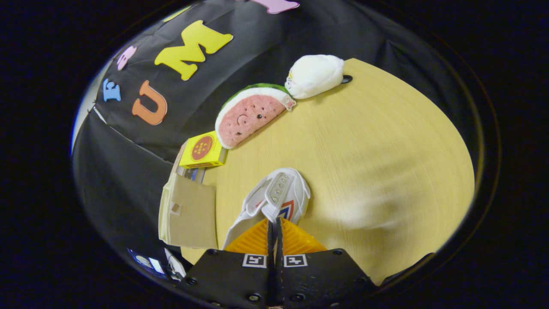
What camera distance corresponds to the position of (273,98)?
1.195 feet

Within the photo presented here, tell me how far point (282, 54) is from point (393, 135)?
1.935 feet

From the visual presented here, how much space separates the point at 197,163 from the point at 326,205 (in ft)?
1.652

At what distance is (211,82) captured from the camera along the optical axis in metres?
0.526

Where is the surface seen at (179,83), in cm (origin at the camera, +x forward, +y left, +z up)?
(48.0, 52.2, 44.4)

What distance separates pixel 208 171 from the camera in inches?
21.64

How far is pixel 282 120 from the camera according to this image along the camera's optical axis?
16.20 inches

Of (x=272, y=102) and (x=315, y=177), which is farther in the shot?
(x=272, y=102)

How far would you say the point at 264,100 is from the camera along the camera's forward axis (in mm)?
365

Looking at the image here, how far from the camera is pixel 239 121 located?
0.394 meters

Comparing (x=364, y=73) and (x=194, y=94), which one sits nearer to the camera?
(x=364, y=73)

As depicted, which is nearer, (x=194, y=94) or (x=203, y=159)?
(x=203, y=159)

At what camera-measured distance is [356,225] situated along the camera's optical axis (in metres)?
0.154

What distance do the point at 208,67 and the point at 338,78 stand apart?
582 mm

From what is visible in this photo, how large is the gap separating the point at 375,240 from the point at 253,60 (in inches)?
30.26

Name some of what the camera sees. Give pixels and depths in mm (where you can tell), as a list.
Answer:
- wood table (386, 141): 191 mm
- white shoe (276, 197)
- brown cardboard box (188, 212): 290 mm

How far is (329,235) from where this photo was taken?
169 millimetres

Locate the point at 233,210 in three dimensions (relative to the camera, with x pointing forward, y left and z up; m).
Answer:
(0.327, 0.118, -0.161)
